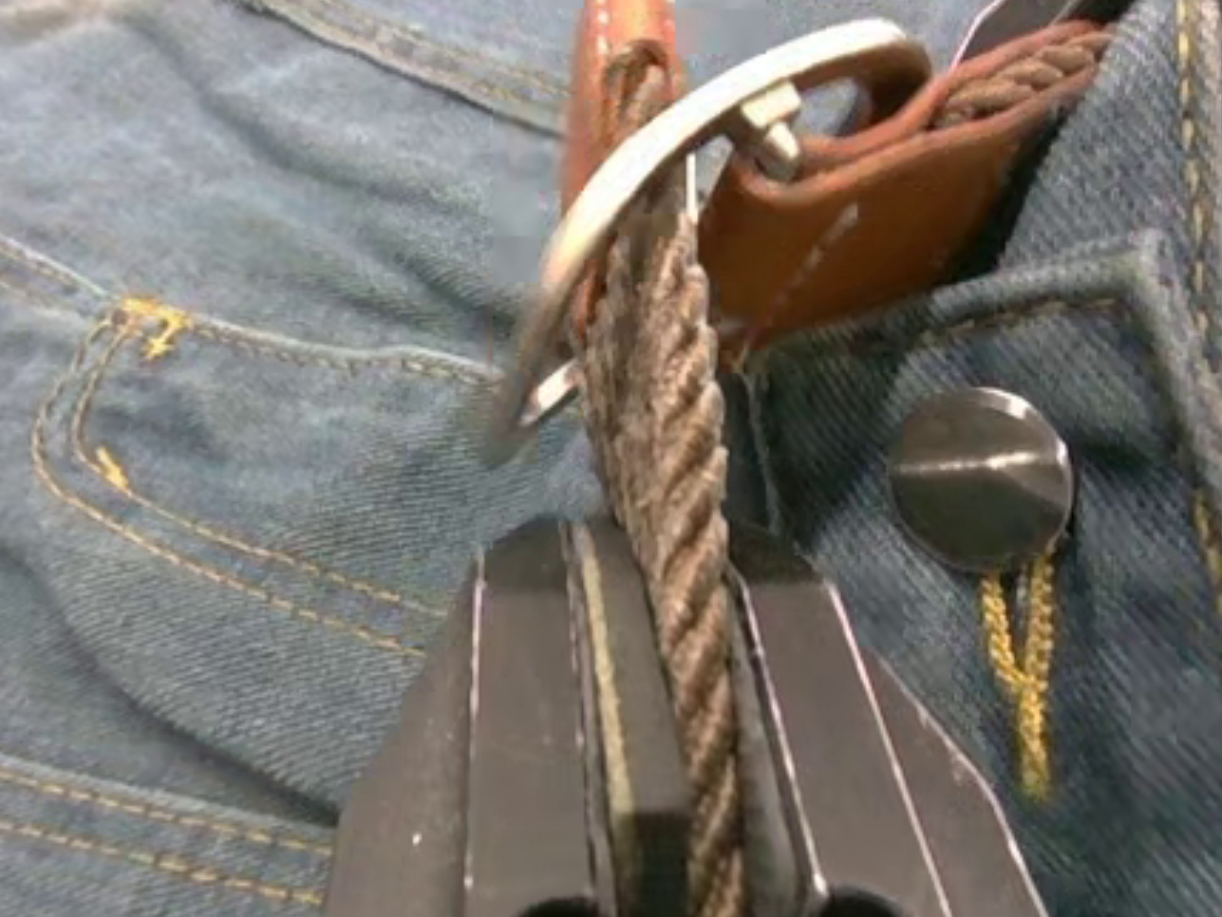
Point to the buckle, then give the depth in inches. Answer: <653, 183>, 3.2 inches
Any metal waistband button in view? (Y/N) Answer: Y.
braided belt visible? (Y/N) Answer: Y.
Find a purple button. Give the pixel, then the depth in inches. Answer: No purple button in view.
